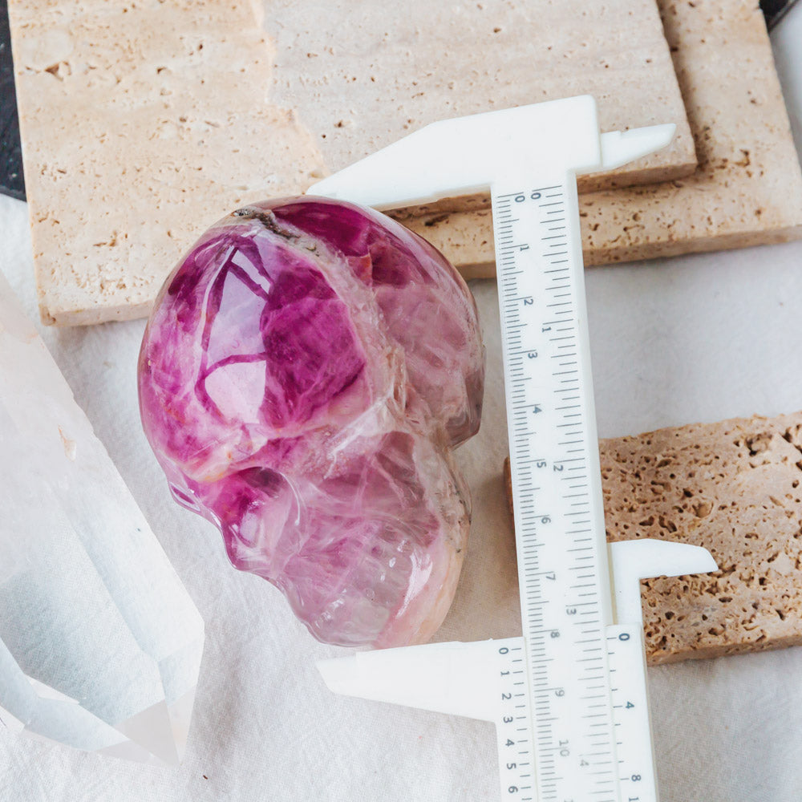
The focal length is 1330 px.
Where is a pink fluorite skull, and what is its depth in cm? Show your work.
Location: (322, 409)
Opposite edges: (264, 204), (386, 643)
Size in the image = sqrt((386 - 264)**2 + (643 - 204)**2) = 456 px
Physical size ~ 8.2 cm
Depth = focal length * physical size / size in the image = 1330 * 8.2 / 456 = 23.9 cm
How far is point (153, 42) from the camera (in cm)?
30.2
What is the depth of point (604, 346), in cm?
30.0
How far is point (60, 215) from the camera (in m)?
0.29
